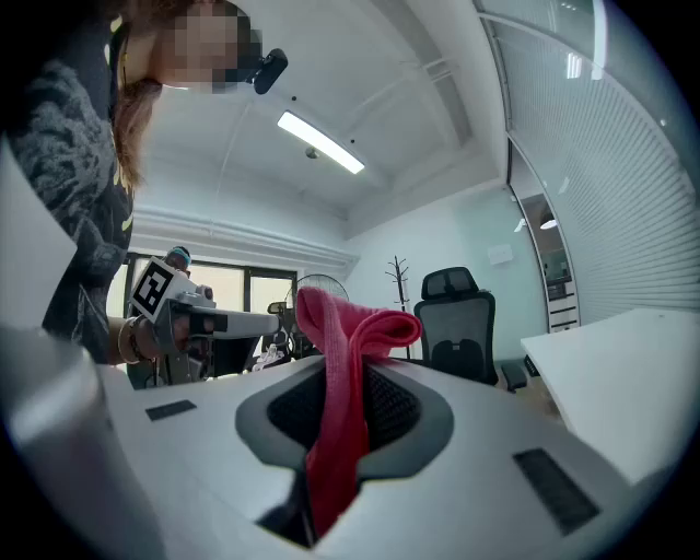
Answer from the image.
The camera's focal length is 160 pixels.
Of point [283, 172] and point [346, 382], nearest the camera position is point [346, 382].
